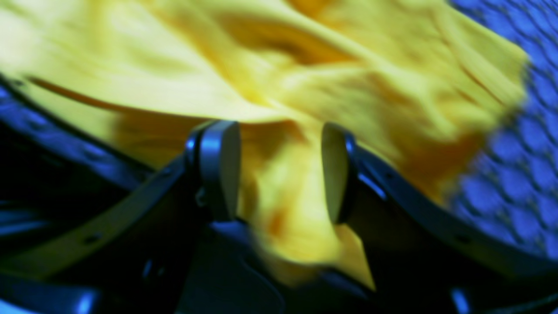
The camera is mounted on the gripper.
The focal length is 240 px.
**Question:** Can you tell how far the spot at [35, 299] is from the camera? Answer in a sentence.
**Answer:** The spot at [35, 299] lies at roughly 0.039 m from the camera.

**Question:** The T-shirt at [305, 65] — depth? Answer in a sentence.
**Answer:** Relative to the camera, the T-shirt at [305, 65] sits at a depth of 0.136 m.

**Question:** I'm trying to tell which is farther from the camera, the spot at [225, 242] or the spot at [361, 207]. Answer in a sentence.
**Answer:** In this photo, of the spot at [225, 242] and the spot at [361, 207], the more distant one is the spot at [225, 242].

